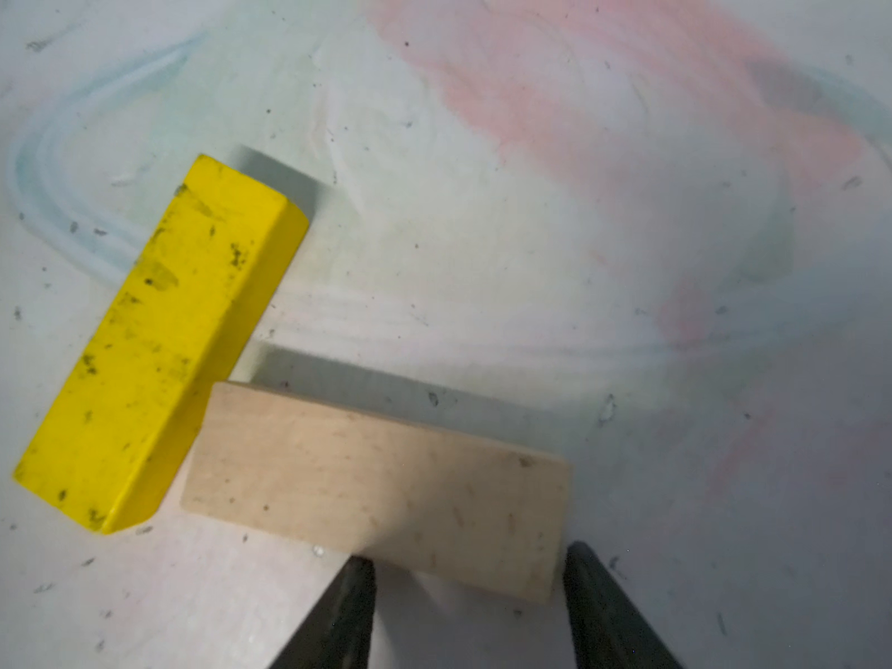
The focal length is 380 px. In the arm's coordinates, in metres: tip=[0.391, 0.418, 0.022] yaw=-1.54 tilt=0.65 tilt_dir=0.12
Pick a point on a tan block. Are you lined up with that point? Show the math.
Tan block: at (377, 481)
Spot straight below the gripper: (461, 559)
Offset right in the image: about -0.018 m
Offset up in the image: about 0.020 m
Image right, in the arm's axes = (cos(yaw), sin(yaw)) = (cos(-1.54), sin(-1.54)) = (0.031, -1.000)
Image up, in the arm's axes = (-sin(yaw), cos(yaw)) = (1.000, 0.031)
Move = offset right * image right + offset up * image up = -0.018 * (0.031, -1.000) + 0.020 * (1.000, 0.031) = (0.019, 0.019) m
Target = tip + move = (0.391, 0.418) + (0.019, 0.019) = (0.410, 0.437) m
Distance to move = sqrt(0.019^2 + 0.019^2) = 0.027 m
Lined up (within 0.02 m)? 0.027 >= 0.02, so no
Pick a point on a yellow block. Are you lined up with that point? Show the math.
Yellow block: at (163, 347)
Spot straight below the gripper: (461, 559)
Offset right in the image: about -0.078 m
Offset up in the image: about 0.048 m
Image right, in the arm's axes = (cos(yaw), sin(yaw)) = (cos(-1.54), sin(-1.54)) = (0.031, -1.000)
Image up, in the arm's axes = (-sin(yaw), cos(yaw)) = (1.000, 0.031)
Move = offset right * image right + offset up * image up = -0.078 * (0.031, -1.000) + 0.048 * (1.000, 0.031) = (0.046, 0.079) m
Target = tip + move = (0.391, 0.418) + (0.046, 0.079) = (0.437, 0.497) m
Distance to move = sqrt(0.046^2 + 0.079^2) = 0.091 m
Lined up (within 0.02 m)? 0.091 >= 0.02, so no
